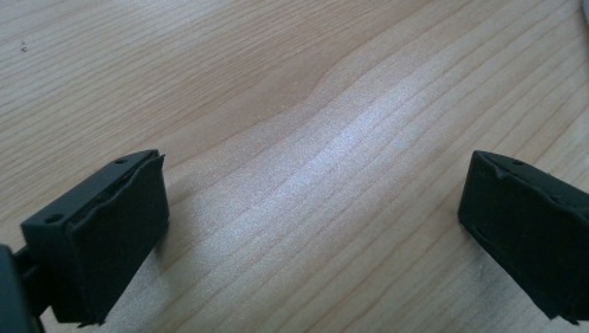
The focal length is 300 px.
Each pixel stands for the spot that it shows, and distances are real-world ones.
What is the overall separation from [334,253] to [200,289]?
42 millimetres

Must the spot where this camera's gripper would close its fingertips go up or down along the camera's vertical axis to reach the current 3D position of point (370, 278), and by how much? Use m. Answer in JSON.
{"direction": "down", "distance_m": 0.032}

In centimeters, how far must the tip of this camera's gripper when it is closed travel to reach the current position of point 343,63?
4.6

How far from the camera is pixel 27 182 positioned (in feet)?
0.331

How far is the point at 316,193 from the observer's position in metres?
0.101

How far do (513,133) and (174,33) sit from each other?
0.139 m

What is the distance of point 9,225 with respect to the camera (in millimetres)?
95

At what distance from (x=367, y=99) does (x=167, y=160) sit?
0.251ft

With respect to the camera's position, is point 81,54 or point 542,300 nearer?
point 542,300

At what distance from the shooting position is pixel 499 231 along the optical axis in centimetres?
7.6

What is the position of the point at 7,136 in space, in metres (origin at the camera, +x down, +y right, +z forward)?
(-0.011, -0.103, 0.107)

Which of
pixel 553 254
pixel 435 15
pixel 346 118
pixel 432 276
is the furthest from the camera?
pixel 435 15

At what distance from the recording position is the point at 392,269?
92 mm

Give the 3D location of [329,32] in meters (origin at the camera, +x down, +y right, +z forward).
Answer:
(-0.057, 0.015, 0.128)

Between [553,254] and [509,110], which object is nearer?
[553,254]

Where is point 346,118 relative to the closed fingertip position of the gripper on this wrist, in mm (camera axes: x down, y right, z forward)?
(-20, 9, 0)

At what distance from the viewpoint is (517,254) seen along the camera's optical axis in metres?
0.071

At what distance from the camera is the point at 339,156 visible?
0.348 feet

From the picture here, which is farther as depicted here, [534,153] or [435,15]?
[435,15]

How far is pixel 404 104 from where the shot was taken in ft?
0.375

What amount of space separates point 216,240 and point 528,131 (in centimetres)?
11.8

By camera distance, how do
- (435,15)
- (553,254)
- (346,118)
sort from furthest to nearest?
(435,15)
(346,118)
(553,254)

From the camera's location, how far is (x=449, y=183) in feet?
0.337

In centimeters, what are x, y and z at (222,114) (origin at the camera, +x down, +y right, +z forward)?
(-1.9, -2.7, 11.2)

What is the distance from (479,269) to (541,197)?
0.038 metres

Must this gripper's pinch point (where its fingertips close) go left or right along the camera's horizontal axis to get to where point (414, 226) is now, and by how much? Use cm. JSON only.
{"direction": "right", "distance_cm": 2.9}

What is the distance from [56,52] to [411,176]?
5.80 inches
